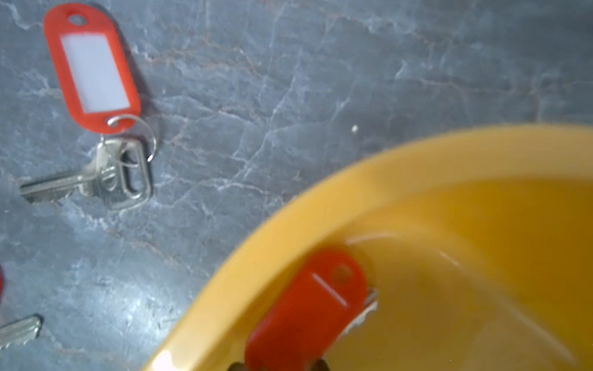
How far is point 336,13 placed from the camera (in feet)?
0.351

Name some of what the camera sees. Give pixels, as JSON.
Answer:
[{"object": "mustard-yellow plastic storage box", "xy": [288, 227]}, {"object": "red-tagged silver metal key", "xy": [303, 317]}]

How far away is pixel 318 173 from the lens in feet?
0.341

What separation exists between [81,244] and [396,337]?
0.387 ft

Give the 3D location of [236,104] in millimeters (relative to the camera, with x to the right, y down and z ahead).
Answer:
(-22, -27, 107)

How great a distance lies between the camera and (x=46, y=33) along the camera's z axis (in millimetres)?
97

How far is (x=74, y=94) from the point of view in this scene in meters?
0.094

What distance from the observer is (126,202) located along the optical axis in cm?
10.6

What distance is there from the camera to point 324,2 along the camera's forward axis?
107mm

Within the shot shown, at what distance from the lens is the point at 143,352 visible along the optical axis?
0.335ft

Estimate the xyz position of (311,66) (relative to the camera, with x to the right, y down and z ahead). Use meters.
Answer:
(0.005, -0.039, 0.106)

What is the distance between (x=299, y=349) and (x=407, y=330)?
0.037m

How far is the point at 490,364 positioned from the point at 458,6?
0.361ft

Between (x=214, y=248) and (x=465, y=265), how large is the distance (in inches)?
3.32

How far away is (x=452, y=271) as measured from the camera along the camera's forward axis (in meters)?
0.097
